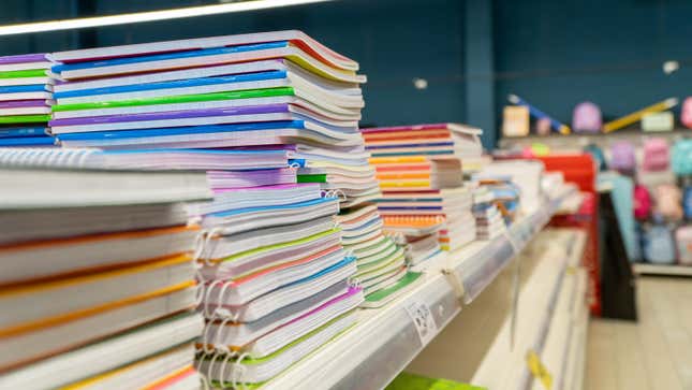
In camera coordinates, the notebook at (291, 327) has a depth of 67.7 centimeters.
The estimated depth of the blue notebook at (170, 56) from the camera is 74.6 centimeters.
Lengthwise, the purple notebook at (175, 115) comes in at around 19.8 centimeters.
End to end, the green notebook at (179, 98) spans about 19.8 centimeters.
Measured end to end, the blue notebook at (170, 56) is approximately 21.3 centimeters.
